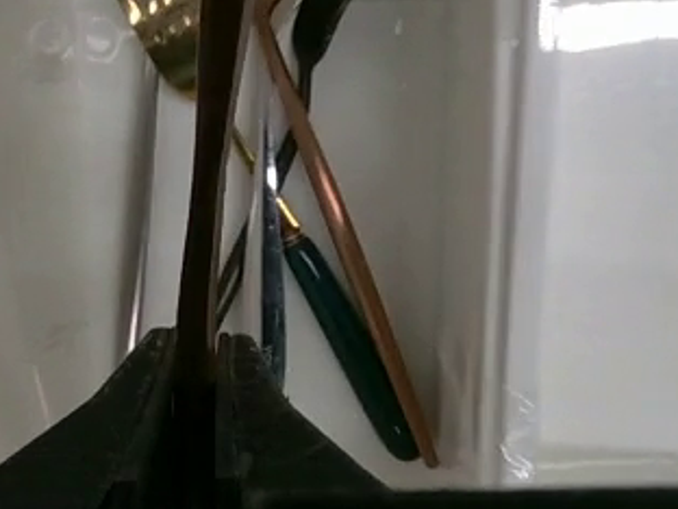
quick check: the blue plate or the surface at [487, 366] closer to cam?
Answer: No blue plate in view, so I can't say.
